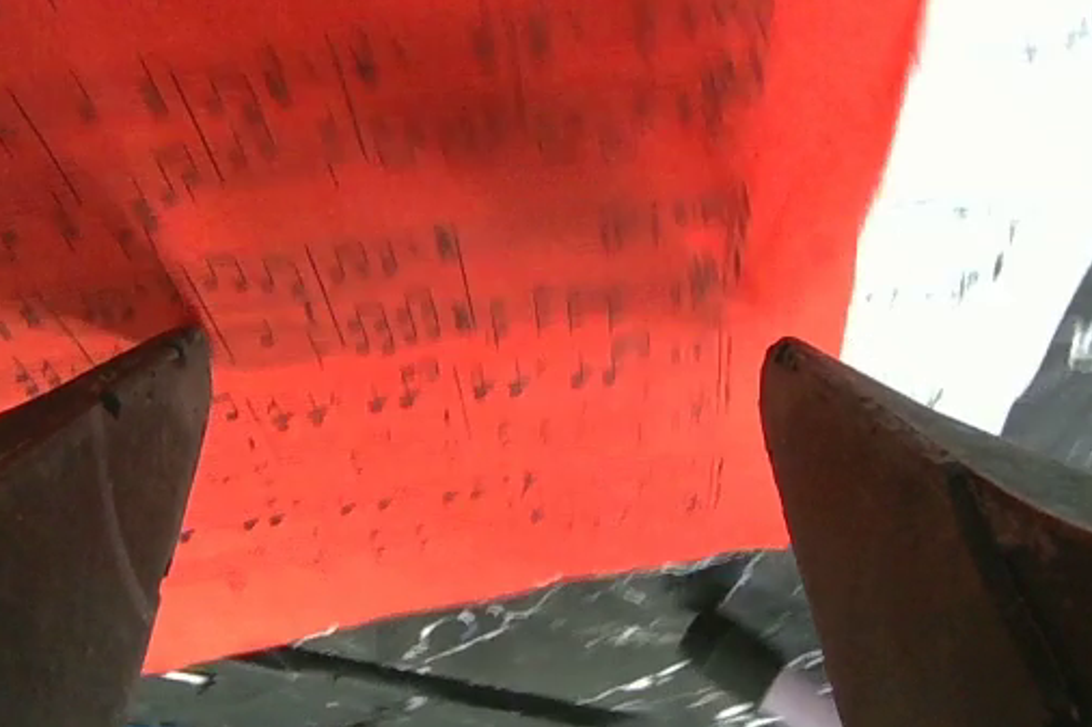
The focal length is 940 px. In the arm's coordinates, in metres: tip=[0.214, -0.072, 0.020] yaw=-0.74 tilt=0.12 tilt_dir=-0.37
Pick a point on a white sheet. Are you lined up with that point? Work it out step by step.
White sheet: pixel (1088, 39)
Where the gripper would land: (477, 331)
Offset right in the picture ≈ 0.080 m
Offset up in the picture ≈ 0.052 m
Picture right, in the arm's axes = (cos(yaw), sin(yaw)) = (cos(-0.74), sin(-0.74)) = (0.738, -0.674)
Picture up, in the arm's axes = (-sin(yaw), cos(yaw)) = (0.674, 0.738)
Move = offset right * picture right + offset up * picture up = 0.080 * (0.738, -0.674) + 0.052 * (0.674, 0.738) = (0.094, -0.016) m
New position = tip + move = (0.214, -0.072) + (0.094, -0.016) = (0.308, -0.088) m
Length of the move = sqrt(0.094^2 + (-0.016)^2) = 0.095 m
Lined up (within 0.02 m)? 0.095 >= 0.02, so no
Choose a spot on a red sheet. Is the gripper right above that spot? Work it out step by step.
Red sheet: pixel (247, 104)
Where the gripper would land: (477, 331)
Offset right in the picture ≈ -0.027 m
Offset up in the picture ≈ 0.050 m
Picture right, in the arm's axes = (cos(yaw), sin(yaw)) = (cos(-0.74), sin(-0.74)) = (0.738, -0.674)
Picture up, in the arm's axes = (-sin(yaw), cos(yaw)) = (0.674, 0.738)
Move = offset right * picture right + offset up * picture up = -0.027 * (0.738, -0.674) + 0.050 * (0.674, 0.738) = (0.014, 0.055) m
New position = tip + move = (0.214, -0.072) + (0.014, 0.055) = (0.228, -0.017) m
Length of the move = sqrt(0.014^2 + 0.055^2) = 0.057 m
Lined up (within 0.02 m)? 0.057 >= 0.02, so no
